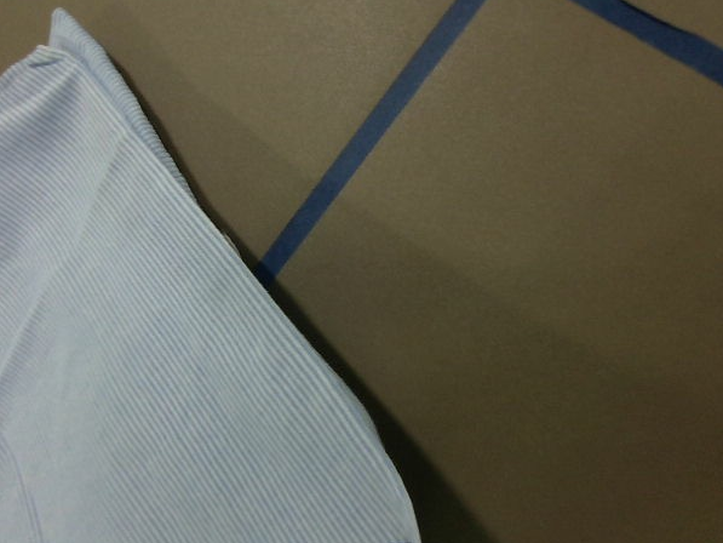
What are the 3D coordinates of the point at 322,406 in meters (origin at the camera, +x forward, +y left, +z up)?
(0.201, 0.014, -0.049)

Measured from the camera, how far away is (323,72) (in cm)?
23.0

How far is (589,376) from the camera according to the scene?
181mm

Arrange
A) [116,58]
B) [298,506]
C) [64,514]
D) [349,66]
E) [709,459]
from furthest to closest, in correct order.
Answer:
[116,58] → [64,514] → [349,66] → [298,506] → [709,459]

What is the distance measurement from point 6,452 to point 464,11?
284 mm

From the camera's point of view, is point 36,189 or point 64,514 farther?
point 36,189

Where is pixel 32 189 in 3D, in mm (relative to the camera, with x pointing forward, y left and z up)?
(281, 164, 41)

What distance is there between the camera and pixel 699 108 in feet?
0.581

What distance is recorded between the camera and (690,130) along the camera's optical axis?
0.178 meters

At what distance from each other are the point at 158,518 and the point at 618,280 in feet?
0.642

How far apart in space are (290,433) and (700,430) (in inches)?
5.34

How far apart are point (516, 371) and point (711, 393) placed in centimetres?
5.8

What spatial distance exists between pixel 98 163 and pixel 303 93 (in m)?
0.105

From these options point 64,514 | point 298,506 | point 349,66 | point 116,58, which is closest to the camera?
point 298,506

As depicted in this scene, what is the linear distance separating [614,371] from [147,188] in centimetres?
20.0

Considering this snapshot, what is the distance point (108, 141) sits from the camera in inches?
10.18

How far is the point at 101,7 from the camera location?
0.917 ft

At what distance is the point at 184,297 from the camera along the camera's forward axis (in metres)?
0.234

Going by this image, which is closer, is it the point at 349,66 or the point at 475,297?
the point at 475,297

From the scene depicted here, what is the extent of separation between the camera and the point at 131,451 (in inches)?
9.22

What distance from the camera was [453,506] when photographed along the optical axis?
0.193 metres

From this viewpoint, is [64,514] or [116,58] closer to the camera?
[64,514]

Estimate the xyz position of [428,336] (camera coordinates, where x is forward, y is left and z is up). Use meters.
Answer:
(0.202, -0.024, -0.023)
